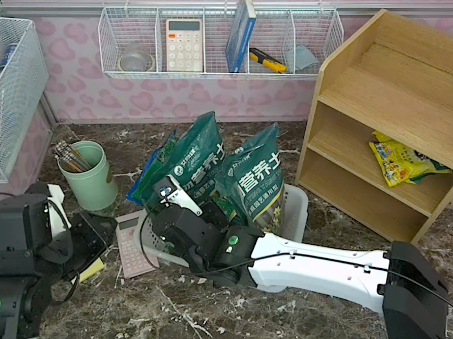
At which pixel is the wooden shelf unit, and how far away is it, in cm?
(403, 114), 79.5 cm
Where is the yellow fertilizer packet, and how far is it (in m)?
(399, 164), 0.864 m
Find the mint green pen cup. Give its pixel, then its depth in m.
(96, 189), 0.974 m
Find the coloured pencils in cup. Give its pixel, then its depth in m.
(72, 159), 0.931 m
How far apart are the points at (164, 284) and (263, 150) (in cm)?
39.0
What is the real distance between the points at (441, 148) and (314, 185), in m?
0.368
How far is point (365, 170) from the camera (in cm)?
89.5
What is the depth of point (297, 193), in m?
0.945
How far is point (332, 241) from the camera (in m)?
0.972
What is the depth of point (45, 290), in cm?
46.4
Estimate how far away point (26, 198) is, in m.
0.504
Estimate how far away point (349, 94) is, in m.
0.835
